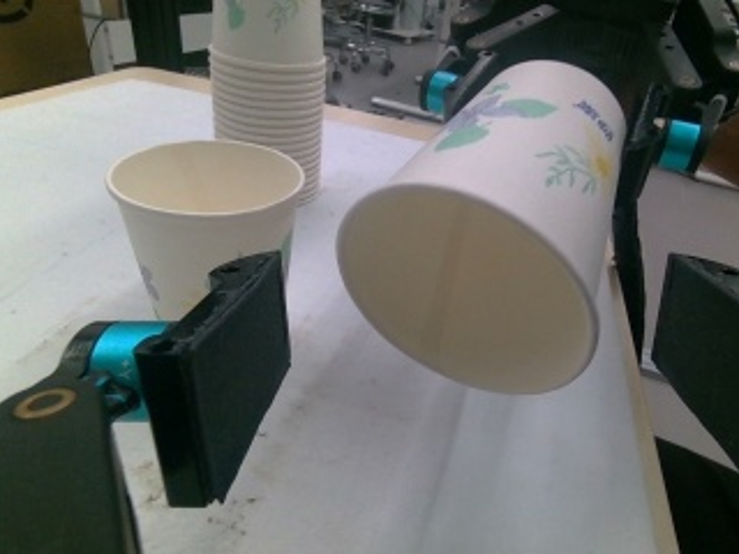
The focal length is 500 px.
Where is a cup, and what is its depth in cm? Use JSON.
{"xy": [204, 192], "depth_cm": 22.9}
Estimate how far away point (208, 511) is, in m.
0.17
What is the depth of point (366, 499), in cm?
18.0
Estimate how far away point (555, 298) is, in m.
0.10
